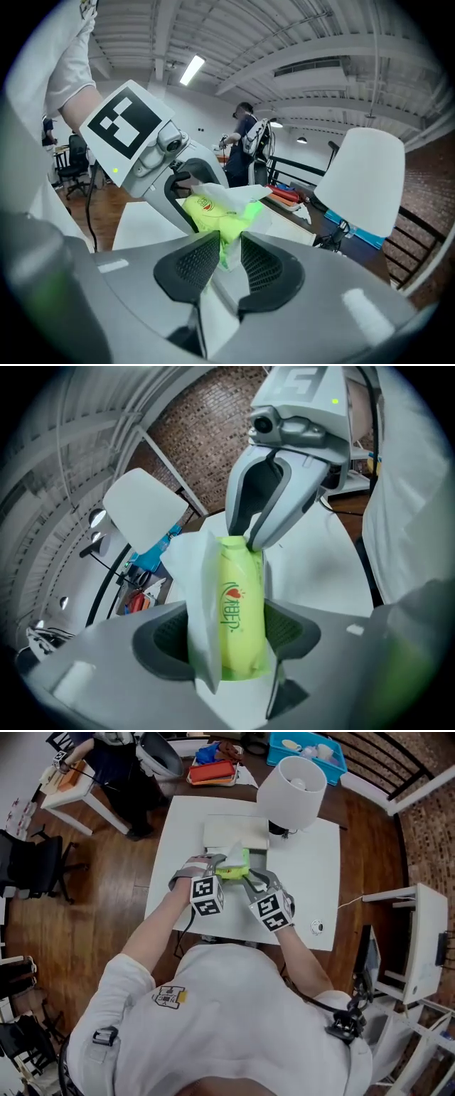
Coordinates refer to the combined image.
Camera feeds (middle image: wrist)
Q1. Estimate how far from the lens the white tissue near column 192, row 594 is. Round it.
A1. Looks like 9 cm.

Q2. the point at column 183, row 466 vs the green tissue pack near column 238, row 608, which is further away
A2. The point at column 183, row 466 is the more distant one.

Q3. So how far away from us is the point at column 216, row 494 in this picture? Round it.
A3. Somewhere near 207 cm.

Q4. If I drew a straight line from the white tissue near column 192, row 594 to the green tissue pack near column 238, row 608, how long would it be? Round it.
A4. My estimate is 4 cm.

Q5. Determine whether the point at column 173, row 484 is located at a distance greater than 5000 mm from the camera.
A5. no

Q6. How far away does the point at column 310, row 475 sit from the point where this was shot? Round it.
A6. The camera is 6 cm from the point at column 310, row 475.

